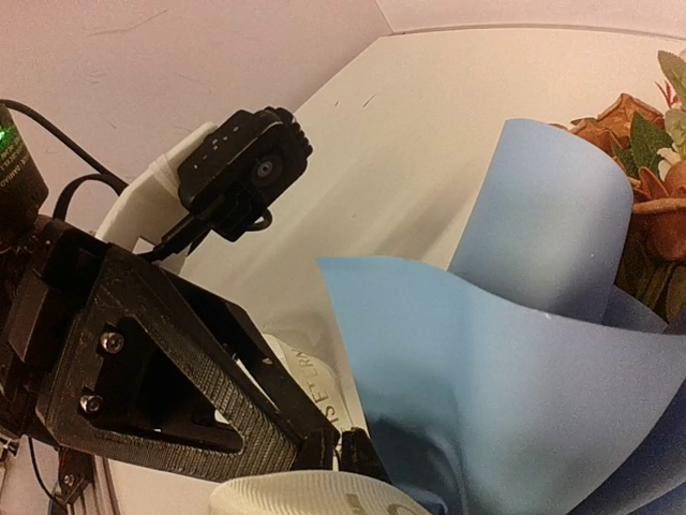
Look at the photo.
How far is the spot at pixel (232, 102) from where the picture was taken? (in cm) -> approx. 51.2 cm
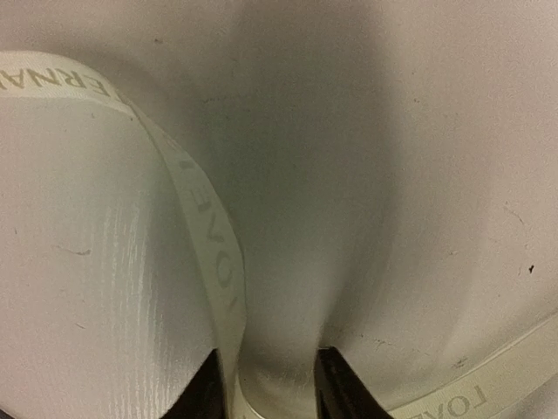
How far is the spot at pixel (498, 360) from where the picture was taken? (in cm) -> approx. 9.8 cm
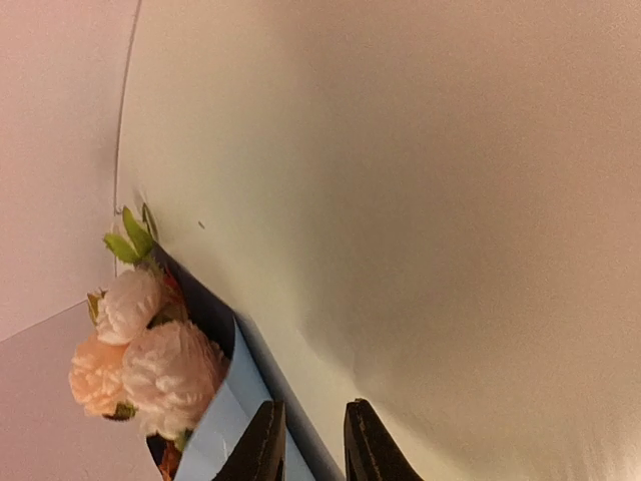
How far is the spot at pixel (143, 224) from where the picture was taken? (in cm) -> approx. 22.6 cm
